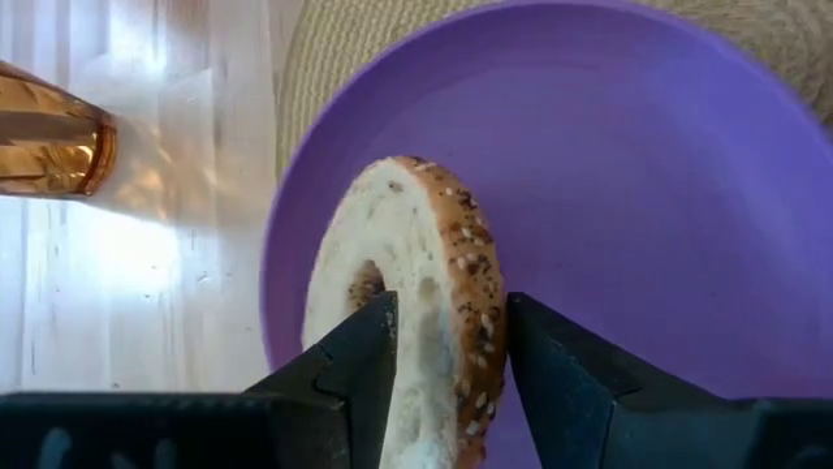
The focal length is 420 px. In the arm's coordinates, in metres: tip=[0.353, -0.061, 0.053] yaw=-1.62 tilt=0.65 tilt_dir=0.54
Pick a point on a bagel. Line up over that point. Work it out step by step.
Bagel: pixel (406, 242)
Where the gripper would land: (458, 311)
Error right in the image ≈ -0.012 m
Error up in the image ≈ 0.017 m
Image right, in the arm's axes = (cos(yaw), sin(yaw)) = (cos(-1.62), sin(-1.62)) = (-0.049, -0.999)
Image up, in the arm's axes = (-sin(yaw), cos(yaw)) = (0.999, -0.049)
Move = error right × image right + error up × image up = -0.012 × (-0.049, -0.999) + 0.017 × (0.999, -0.049) = (0.018, 0.011) m
New position = tip + move = (0.353, -0.061) + (0.018, 0.011) = (0.371, -0.050) m
Length of the move = √(0.018² + 0.011²) = 0.021 m
Lined up already (within 0.02 m)? 0.021 ≥ 0.02, so no
